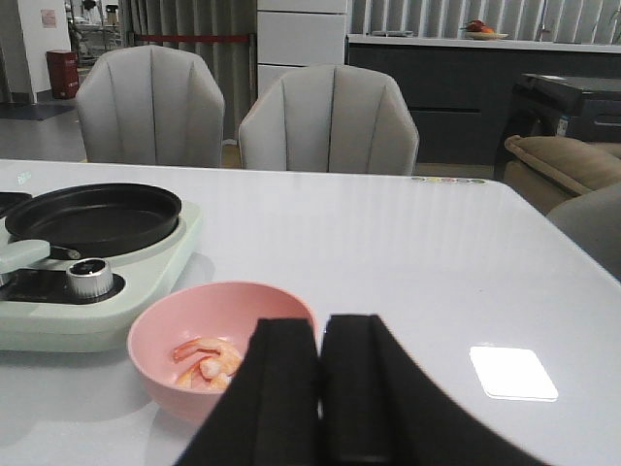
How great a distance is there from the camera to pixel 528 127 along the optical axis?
1.99 metres

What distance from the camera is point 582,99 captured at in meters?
1.66

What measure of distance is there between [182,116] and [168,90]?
105 mm

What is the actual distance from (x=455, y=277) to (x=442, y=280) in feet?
0.06

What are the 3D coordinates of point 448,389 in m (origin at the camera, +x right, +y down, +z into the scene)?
(0.112, 0.133, 0.382)

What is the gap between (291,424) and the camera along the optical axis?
0.07m

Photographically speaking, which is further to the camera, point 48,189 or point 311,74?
point 311,74

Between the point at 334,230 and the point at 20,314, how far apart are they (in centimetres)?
40.1

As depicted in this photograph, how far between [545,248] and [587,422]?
0.32 m

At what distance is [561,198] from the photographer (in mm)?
1359

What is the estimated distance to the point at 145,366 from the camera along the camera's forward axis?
32.8 centimetres

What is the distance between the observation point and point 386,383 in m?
0.08

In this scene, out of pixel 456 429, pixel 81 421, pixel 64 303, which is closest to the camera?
pixel 456 429

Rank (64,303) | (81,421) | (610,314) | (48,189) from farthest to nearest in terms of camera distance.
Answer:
(48,189), (610,314), (64,303), (81,421)

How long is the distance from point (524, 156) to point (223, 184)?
3.830 feet

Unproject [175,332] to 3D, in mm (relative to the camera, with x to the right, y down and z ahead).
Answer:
(-105, 88, 380)

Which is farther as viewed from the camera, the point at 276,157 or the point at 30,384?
the point at 276,157

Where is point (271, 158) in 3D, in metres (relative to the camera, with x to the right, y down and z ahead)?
(-0.102, -0.175, 1.324)

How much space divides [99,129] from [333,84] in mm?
844

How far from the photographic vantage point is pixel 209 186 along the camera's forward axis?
81.1 centimetres

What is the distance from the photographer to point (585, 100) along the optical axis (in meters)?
1.66

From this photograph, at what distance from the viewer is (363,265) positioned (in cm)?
57.1

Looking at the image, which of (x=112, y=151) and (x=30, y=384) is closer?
(x=30, y=384)
